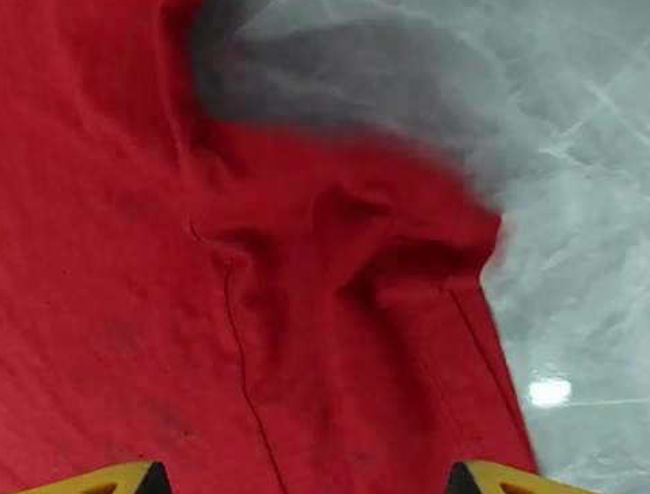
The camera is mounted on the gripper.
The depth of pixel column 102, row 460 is 25 cm.
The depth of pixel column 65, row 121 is 21 cm.
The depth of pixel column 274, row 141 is 20 cm.
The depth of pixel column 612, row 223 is 19 cm.
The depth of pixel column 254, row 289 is 21 cm.
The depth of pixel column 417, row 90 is 19 cm.
